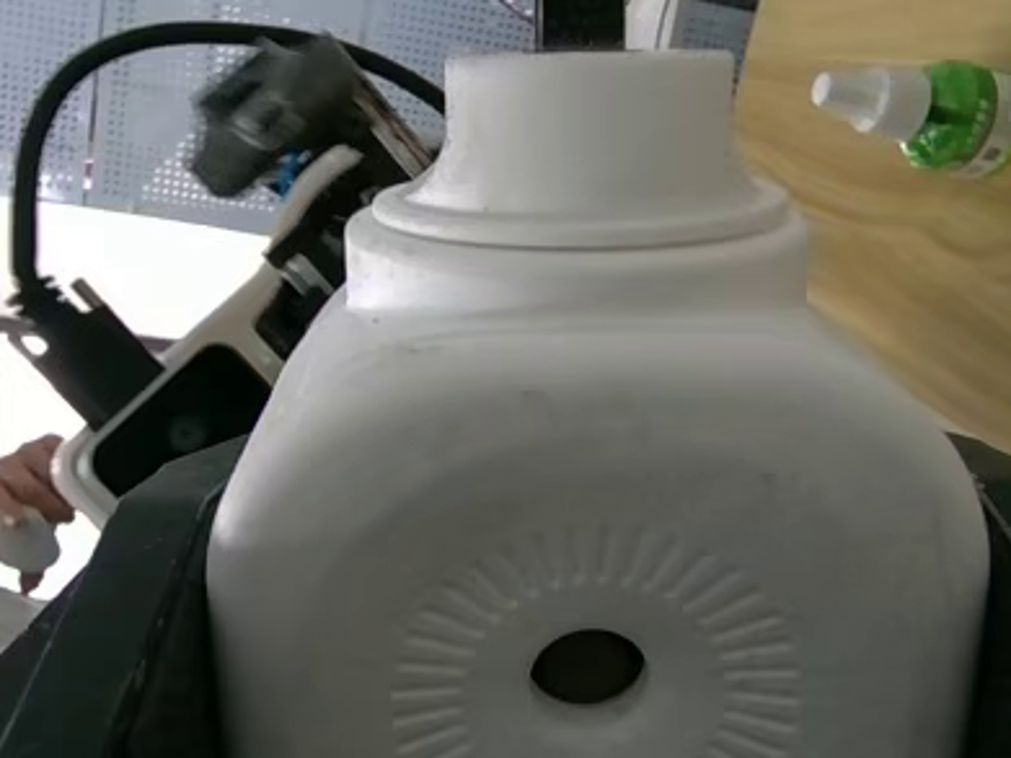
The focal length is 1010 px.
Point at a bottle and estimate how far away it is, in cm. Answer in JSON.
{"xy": [955, 115], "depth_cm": 42.4}
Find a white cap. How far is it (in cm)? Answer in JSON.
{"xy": [880, 102], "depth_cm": 42.2}
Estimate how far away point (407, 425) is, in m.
0.065
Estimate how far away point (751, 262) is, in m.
0.070
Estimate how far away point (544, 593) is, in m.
0.069
